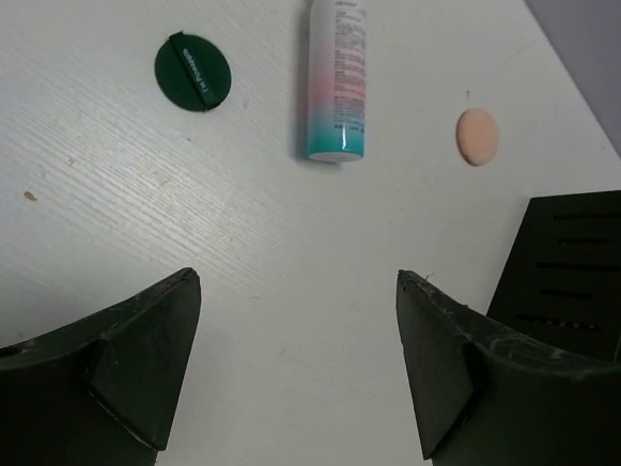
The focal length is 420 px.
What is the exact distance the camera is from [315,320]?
34.2 cm

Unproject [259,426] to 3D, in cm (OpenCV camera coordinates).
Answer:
(-3.9, 14.6, 31.5)

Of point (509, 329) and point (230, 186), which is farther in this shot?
point (230, 186)

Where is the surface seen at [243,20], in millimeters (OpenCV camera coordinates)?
(-50, -158, 310)

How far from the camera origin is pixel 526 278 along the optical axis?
1.461 feet

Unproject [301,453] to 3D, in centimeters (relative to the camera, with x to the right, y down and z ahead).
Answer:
(-0.7, 17.6, 33.4)

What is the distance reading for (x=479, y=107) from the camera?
1.460 ft

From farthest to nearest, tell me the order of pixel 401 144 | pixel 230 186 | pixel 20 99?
pixel 401 144, pixel 230 186, pixel 20 99

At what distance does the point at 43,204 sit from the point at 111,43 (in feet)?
0.360

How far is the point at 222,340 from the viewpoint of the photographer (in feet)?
0.985

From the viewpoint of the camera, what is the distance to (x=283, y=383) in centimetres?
32.6

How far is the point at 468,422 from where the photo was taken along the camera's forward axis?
80mm

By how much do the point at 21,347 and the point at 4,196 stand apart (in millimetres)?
200

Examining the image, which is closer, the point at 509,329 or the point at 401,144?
the point at 509,329

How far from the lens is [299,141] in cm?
33.5

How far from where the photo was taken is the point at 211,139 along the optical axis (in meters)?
0.297

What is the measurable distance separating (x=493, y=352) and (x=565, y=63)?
61.2 cm

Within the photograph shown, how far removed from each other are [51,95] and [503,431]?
0.281 meters

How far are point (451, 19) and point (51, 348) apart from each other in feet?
1.548

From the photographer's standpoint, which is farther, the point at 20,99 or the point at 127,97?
the point at 127,97

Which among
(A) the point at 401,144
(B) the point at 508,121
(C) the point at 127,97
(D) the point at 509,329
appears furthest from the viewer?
(B) the point at 508,121

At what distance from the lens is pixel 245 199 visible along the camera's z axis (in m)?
0.310

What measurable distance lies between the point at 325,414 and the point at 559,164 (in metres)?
0.439
